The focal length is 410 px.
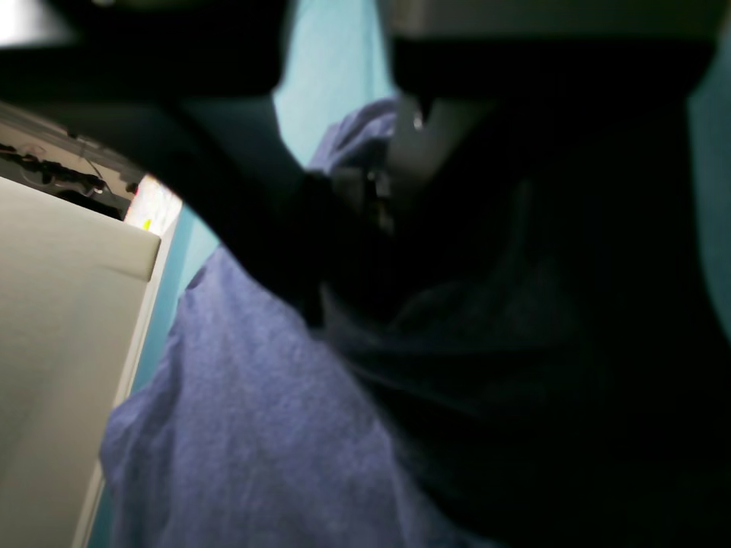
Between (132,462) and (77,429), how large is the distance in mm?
330

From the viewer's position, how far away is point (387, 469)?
0.150m

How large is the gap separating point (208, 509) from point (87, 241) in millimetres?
594

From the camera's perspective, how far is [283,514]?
0.191 metres

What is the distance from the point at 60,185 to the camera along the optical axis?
4.735 ft

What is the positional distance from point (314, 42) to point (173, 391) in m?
0.370

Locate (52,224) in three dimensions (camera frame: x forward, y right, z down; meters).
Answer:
(0.639, -0.512, -0.082)

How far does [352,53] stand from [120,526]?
42.1 cm

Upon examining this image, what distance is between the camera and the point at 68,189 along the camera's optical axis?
145.7 centimetres

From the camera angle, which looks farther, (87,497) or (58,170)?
(58,170)

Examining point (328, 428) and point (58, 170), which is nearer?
point (328, 428)

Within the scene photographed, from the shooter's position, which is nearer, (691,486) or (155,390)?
(691,486)

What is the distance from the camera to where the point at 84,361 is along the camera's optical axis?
608 millimetres

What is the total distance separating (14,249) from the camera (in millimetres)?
591

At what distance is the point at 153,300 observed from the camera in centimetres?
64.3

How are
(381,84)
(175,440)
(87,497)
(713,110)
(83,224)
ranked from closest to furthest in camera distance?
(713,110), (381,84), (175,440), (87,497), (83,224)

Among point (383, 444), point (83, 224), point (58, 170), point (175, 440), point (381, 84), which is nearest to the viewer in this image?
point (383, 444)

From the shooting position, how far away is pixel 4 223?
0.591m

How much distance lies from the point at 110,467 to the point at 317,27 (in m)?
0.480

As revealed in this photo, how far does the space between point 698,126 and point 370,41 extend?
0.821ft

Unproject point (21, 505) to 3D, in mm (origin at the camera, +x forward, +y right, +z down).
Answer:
(503, -449, 303)

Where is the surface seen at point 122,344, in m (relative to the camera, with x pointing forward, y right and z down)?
(0.652, -0.405, 0.117)

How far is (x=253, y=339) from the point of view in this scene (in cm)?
27.5
